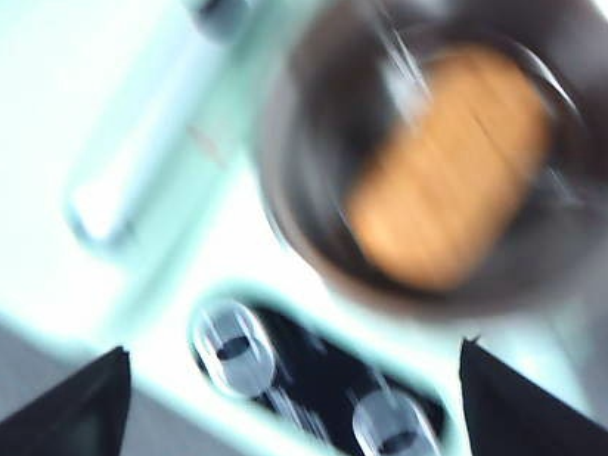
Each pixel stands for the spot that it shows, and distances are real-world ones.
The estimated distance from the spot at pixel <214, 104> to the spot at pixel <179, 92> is 1.9 centimetres.
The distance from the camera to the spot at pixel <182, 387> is 32.3 centimetres.
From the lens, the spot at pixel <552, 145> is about 25.3 centimetres away.
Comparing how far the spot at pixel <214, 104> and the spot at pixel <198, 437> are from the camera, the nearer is the spot at pixel <214, 104>.
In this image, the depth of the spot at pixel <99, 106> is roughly 28.8 centimetres.
